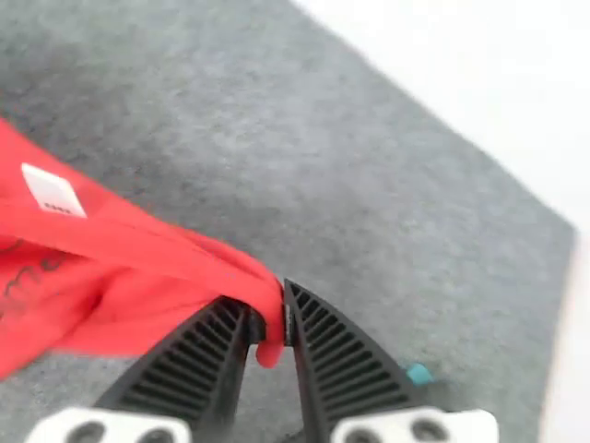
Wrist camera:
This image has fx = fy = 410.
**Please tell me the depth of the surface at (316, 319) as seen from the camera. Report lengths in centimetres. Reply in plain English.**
The surface at (316, 319) sits 11.6 centimetres from the camera.

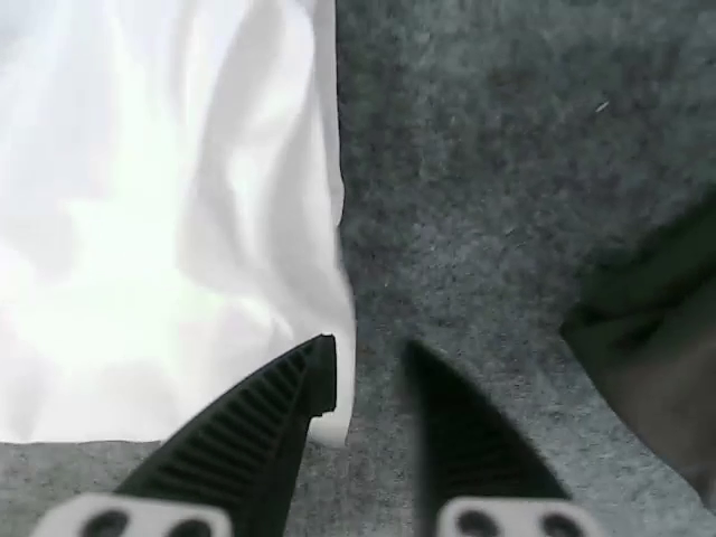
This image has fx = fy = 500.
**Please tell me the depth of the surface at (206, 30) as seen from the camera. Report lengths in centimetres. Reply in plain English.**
The surface at (206, 30) sits 13.8 centimetres from the camera.

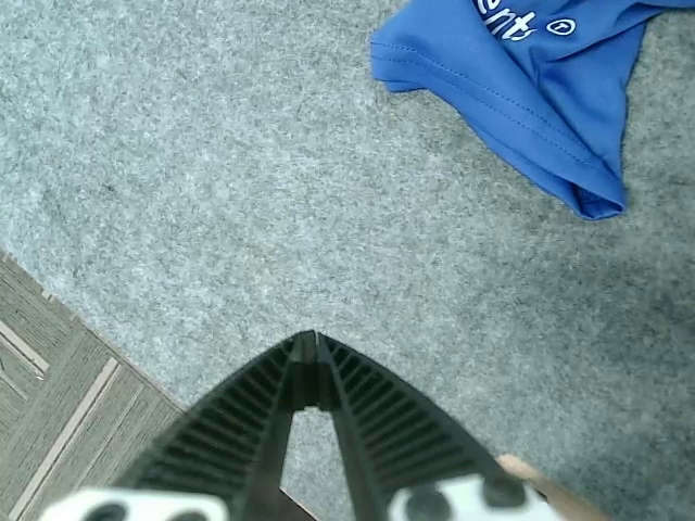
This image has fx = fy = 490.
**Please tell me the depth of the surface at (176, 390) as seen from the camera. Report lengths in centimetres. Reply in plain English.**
The surface at (176, 390) sits 28.8 centimetres from the camera.

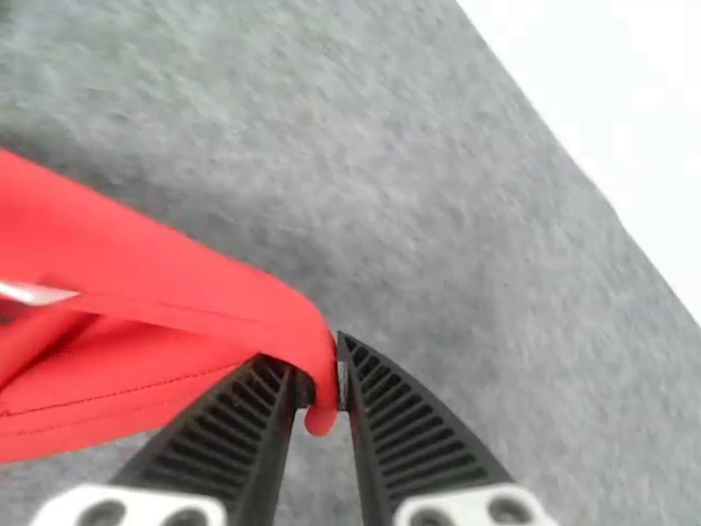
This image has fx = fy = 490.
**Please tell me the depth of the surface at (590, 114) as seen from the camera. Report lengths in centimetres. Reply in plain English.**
The surface at (590, 114) sits 31.1 centimetres from the camera.

